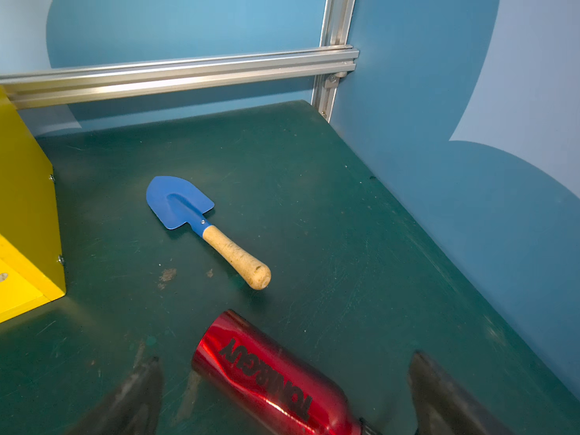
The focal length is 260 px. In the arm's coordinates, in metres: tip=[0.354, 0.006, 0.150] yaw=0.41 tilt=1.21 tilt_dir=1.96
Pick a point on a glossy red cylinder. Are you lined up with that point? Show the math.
Glossy red cylinder: pixel (292, 398)
Where the gripper would land if lowered straight down: (269, 415)
Gap right in the image ≈ 0.014 m
Gap up in the image ≈ 0.008 m
Image right, in the arm's axes = (cos(yaw), sin(yaw)) = (cos(0.41), sin(0.41)) = (0.917, 0.399)
Image up, in the arm's axes = (-sin(yaw), cos(yaw)) = (-0.399, 0.917)
Move = gap right * image right + gap up * image up = 0.014 * (0.917, 0.399) + 0.008 * (-0.399, 0.917) = (0.010, 0.013) m
New position = tip + move = (0.354, 0.006) + (0.010, 0.013) = (0.364, 0.019) m
Distance to move = sqrt(0.010^2 + 0.013^2) = 0.016 m
Lined up (within 0.02 m)? 0.016 < 0.02, so yes
